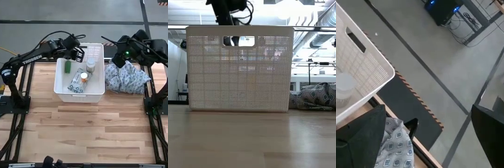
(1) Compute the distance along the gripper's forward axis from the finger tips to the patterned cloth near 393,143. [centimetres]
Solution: About 24.9 centimetres.
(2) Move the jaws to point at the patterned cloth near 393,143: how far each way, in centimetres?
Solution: Adjust 7.9 centimetres to the left and 25.4 centimetres down.
